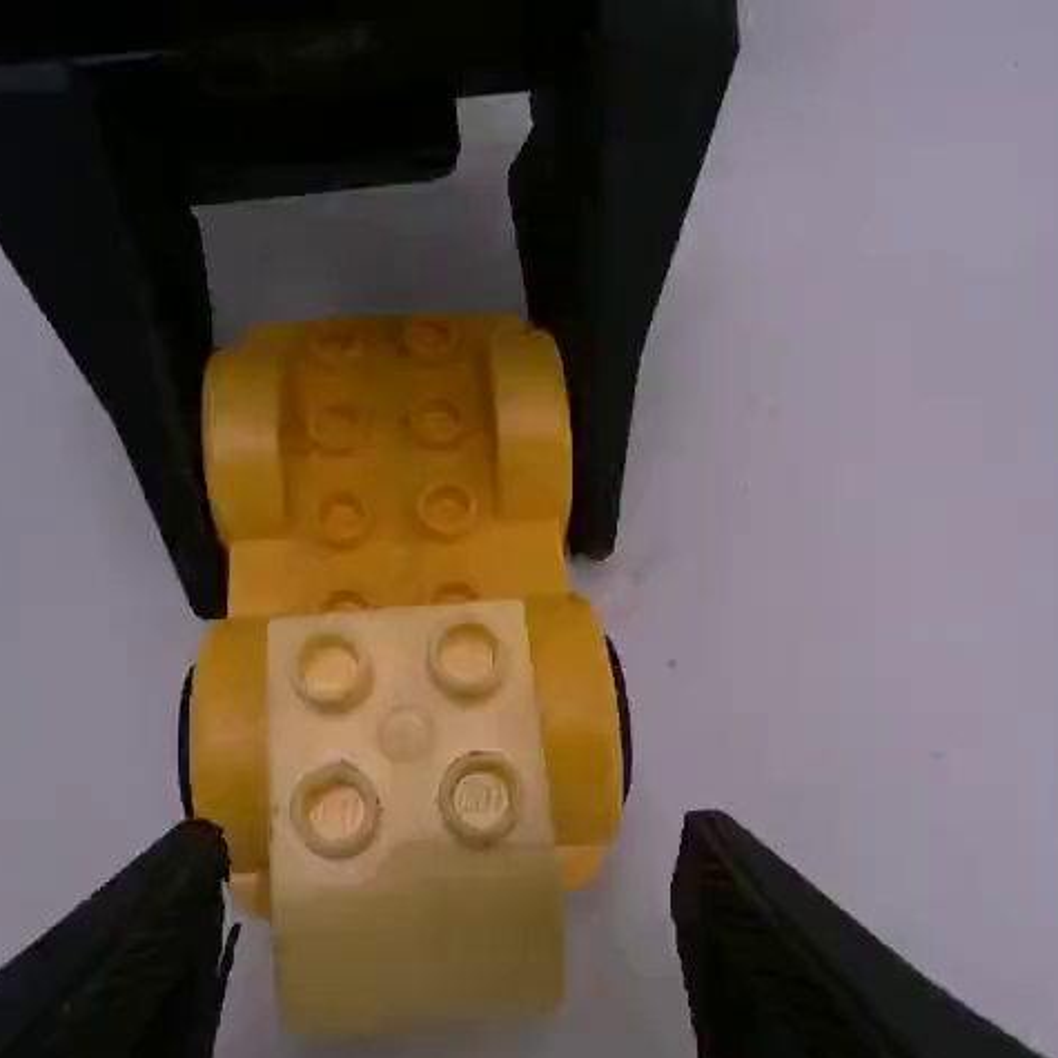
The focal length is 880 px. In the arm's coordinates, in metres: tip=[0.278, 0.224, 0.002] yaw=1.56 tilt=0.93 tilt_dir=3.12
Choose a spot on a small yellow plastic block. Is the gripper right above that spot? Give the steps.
Small yellow plastic block: pixel (415, 889)
Spot straight below the gripper: (456, 868)
Offset right in the picture ≈ -0.005 m
Offset up in the picture ≈ -0.002 m
Picture right, in the arm's axes = (cos(yaw), sin(yaw)) = (cos(1.56), sin(1.56)) = (0.011, 1.000)
Picture up, in the arm's axes = (-sin(yaw), cos(yaw)) = (-1.000, 0.011)
Move = offset right × picture right + offset up × picture up = -0.005 × (0.011, 1.000) + (-0.002) × (-1.000, 0.011) = (0.002, -0.005) m
Target = tip + move = (0.278, 0.224) + (0.002, -0.005) = (0.280, 0.219) m
Distance to move = √(0.002² + (-0.005)²) = 0.005 m
Lined up (within 0.02 m)? 0.005 < 0.02, so yes
